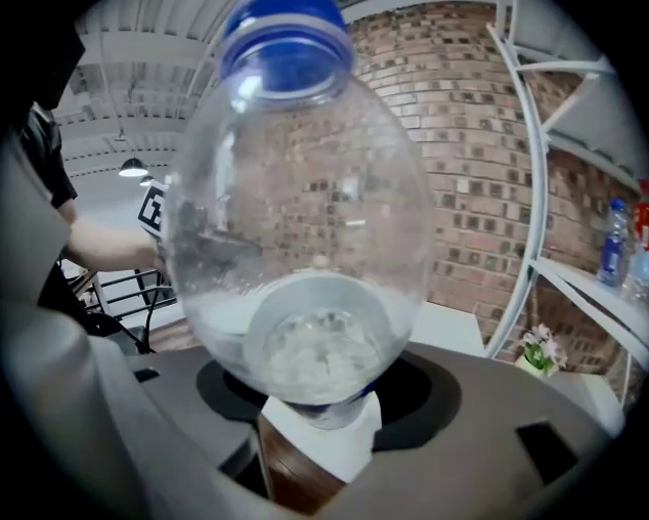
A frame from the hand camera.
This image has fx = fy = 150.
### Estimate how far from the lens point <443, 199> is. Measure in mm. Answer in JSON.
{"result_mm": 433}

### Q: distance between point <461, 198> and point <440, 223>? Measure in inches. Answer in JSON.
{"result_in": 5}

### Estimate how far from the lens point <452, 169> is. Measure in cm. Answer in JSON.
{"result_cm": 39}

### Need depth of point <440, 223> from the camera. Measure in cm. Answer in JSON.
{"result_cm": 46}

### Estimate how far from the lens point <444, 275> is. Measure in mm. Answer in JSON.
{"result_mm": 483}

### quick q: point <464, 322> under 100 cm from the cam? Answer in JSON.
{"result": true}

